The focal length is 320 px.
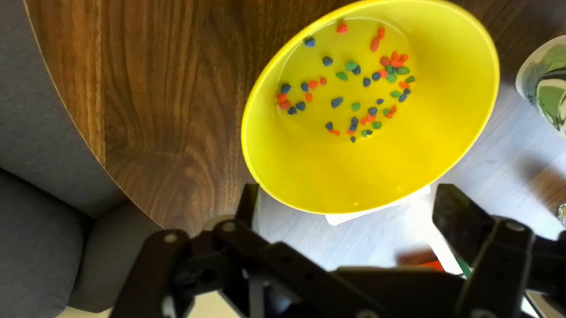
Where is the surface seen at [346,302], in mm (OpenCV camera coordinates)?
(13, 32, 72)

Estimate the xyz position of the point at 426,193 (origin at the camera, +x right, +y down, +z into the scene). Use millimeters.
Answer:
(169, 39, 389)

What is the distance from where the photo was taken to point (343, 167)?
298 mm

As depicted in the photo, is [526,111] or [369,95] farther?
[526,111]

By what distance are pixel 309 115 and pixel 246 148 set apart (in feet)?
0.290

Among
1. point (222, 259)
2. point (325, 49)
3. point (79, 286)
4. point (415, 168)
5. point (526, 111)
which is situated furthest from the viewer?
point (79, 286)

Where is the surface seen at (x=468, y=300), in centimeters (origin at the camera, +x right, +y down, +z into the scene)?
(4.1, 3.1, 7.3)

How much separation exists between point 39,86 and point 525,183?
1064 millimetres

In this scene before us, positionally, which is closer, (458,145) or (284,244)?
(284,244)

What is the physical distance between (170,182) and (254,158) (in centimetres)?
12.4

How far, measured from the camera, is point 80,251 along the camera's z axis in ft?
3.841

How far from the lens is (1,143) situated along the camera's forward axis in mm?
942

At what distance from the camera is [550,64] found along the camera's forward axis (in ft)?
0.859

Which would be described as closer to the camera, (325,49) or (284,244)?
(284,244)

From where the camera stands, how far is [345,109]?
284mm

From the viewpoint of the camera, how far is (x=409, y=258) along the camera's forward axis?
49.2 centimetres

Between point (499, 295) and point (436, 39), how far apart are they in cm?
19.3

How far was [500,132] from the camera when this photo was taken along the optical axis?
340mm

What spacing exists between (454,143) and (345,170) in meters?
0.092

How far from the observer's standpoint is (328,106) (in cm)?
28.0

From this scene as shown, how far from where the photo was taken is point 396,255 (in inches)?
18.83

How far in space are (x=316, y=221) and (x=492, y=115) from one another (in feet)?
0.709

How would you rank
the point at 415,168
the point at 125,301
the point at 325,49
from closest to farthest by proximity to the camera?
the point at 125,301, the point at 325,49, the point at 415,168
